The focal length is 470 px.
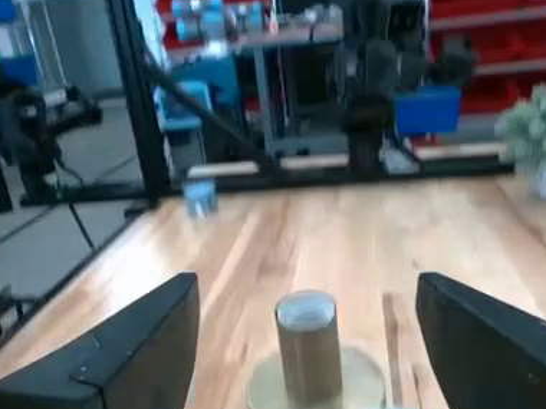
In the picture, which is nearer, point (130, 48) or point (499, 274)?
point (499, 274)

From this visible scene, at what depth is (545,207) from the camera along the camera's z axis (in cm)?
57.5

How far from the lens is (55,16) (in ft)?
13.045

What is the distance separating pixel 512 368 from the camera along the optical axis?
7.2 cm

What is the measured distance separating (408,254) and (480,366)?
446 millimetres

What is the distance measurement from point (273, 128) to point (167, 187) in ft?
5.742

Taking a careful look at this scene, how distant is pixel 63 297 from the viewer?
515 millimetres

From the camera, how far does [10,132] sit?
0.678 meters

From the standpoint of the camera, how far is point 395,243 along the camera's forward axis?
540 mm

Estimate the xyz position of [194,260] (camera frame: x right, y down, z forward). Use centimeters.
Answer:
(-9.5, 6.8, 56.5)

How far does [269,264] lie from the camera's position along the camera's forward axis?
0.530 meters

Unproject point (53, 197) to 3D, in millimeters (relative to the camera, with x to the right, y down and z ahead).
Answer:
(-388, -12, 825)

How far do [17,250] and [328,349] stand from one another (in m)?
2.408

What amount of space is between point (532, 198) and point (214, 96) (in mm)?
2001

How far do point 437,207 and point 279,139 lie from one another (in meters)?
2.090

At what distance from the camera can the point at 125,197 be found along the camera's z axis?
2.631 feet

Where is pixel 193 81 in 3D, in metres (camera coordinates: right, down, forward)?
(-0.415, -0.641, 2.445)

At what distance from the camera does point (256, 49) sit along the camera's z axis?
2.388m

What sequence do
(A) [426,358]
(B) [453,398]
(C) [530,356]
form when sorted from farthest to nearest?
(A) [426,358] > (B) [453,398] > (C) [530,356]

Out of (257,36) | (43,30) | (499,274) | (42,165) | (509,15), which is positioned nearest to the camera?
(499,274)

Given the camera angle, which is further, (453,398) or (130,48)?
(130,48)

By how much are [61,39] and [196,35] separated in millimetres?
2133

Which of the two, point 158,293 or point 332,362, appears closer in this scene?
point 158,293
